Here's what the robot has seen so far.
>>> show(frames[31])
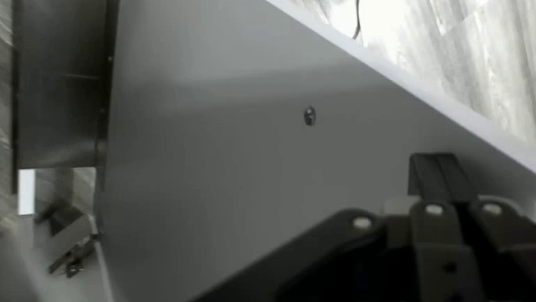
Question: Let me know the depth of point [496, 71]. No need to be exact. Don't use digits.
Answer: One hundred twenty-five centimetres

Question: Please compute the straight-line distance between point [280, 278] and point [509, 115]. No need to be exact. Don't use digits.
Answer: One hundred forty-three centimetres

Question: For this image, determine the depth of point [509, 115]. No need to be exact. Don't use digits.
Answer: One hundred thirty-six centimetres

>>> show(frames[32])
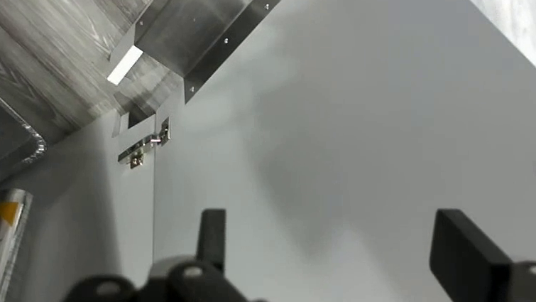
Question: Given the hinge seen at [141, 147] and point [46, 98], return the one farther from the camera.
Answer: Point [46, 98]

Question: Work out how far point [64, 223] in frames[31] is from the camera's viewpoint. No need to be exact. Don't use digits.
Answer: Ninety-one centimetres

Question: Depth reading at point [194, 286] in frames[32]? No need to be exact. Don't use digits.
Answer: Eleven centimetres

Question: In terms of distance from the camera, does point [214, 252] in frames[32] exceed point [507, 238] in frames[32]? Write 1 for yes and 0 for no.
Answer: 0

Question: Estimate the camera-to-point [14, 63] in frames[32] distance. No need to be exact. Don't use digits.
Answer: Ninety-one centimetres

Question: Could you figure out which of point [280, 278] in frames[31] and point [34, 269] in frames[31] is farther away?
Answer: Point [34, 269] in frames[31]

